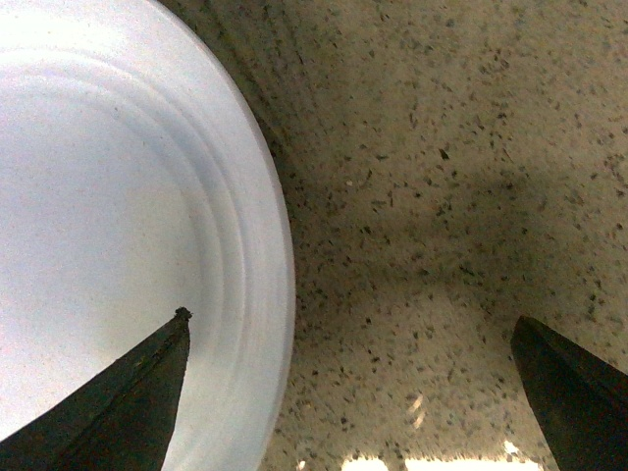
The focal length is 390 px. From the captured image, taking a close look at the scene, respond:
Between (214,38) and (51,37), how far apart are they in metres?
0.056

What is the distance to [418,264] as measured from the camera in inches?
4.98

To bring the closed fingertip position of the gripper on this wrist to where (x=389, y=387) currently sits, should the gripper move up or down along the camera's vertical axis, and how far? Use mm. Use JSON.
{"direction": "down", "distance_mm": 25}

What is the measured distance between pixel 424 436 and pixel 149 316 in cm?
9.8

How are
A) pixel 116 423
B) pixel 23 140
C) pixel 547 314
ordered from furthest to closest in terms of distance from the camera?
pixel 23 140 → pixel 547 314 → pixel 116 423

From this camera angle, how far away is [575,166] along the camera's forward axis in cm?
12.3

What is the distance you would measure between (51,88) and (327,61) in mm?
100

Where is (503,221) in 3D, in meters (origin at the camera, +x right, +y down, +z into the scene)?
(0.061, -0.006, 0.124)

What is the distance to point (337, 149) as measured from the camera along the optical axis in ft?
0.433

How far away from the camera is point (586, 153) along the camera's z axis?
12.3 centimetres

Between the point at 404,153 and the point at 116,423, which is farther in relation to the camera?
the point at 404,153

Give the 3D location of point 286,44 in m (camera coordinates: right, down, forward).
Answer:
(-0.010, -0.069, 0.137)

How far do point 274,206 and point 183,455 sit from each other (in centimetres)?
8.9

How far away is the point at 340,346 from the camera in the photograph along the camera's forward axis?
12.8 centimetres

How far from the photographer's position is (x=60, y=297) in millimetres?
136

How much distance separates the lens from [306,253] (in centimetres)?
13.1

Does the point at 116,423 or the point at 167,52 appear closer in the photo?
the point at 116,423

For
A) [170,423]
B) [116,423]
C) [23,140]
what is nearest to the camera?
[116,423]

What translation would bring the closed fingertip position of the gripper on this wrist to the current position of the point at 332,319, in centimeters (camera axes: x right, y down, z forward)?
(-0.2, 0.4, 2.8)

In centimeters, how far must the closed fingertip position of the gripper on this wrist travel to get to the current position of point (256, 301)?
3.2

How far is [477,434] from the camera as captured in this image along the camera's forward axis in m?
0.121

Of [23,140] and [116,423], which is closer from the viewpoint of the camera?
[116,423]

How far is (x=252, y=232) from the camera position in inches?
4.69

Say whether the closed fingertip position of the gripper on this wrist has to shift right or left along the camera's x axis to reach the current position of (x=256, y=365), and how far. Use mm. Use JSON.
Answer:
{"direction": "left", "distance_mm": 25}

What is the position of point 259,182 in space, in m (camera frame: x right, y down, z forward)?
(-0.016, -0.017, 0.115)

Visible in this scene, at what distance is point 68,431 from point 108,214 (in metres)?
0.090

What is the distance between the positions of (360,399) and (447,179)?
77 mm
